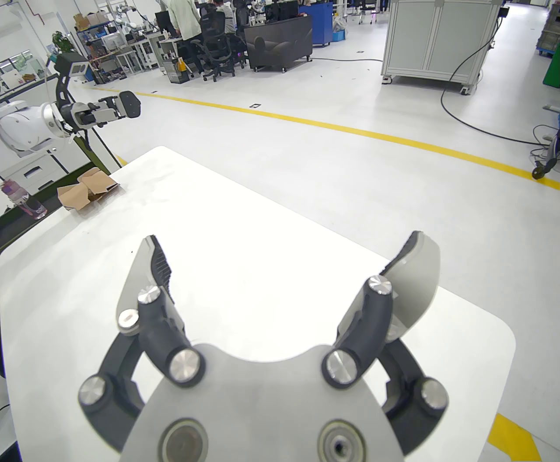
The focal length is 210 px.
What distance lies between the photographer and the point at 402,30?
2.023 m

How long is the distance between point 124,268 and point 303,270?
36.9 cm

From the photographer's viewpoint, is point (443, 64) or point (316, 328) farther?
point (443, 64)

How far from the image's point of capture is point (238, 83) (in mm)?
3021

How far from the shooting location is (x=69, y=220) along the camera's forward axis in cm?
54.5

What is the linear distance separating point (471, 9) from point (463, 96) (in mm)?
777

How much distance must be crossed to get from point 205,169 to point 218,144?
60.40 inches

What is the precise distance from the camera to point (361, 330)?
6.5cm

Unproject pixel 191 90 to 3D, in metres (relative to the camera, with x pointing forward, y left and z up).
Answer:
(2.679, 1.107, 1.668)

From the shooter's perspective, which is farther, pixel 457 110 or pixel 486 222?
pixel 457 110

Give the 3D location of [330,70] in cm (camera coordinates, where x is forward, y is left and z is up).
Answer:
(304.1, -81.7, 220.0)

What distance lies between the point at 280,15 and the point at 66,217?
345.3 centimetres

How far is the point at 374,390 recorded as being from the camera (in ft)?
0.768

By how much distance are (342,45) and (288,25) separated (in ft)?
6.283

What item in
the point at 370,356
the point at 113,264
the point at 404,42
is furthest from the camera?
the point at 404,42

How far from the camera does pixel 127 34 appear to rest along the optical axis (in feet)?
8.744

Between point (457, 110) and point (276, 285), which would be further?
point (457, 110)

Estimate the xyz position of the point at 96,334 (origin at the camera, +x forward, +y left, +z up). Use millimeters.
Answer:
(340, 315, -204)

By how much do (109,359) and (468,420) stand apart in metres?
0.356

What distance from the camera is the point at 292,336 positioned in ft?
0.970

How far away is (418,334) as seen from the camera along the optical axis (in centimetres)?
26.9

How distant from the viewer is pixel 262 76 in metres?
3.220

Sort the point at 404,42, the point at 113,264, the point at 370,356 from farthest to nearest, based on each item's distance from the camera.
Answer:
1. the point at 404,42
2. the point at 113,264
3. the point at 370,356
